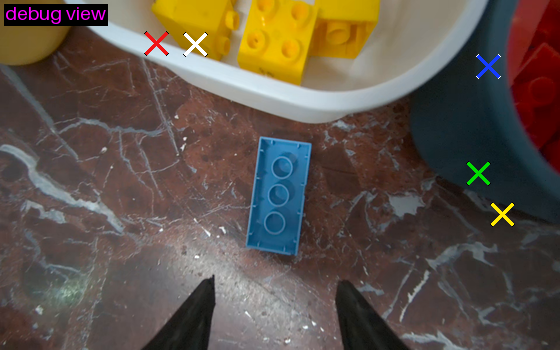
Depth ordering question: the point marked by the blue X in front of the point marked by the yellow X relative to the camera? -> Yep
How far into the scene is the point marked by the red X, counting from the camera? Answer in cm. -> 7.0 centimetres
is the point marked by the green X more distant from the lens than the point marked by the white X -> Nope
